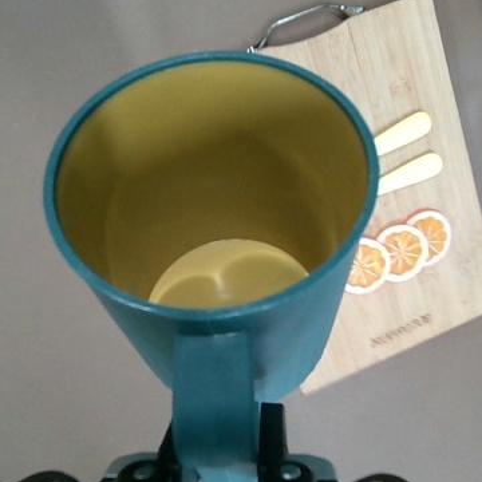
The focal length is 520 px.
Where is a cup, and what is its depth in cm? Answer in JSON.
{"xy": [213, 181], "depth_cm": 17.6}
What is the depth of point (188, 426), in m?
0.11
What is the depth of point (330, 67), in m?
0.46
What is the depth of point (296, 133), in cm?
15.3
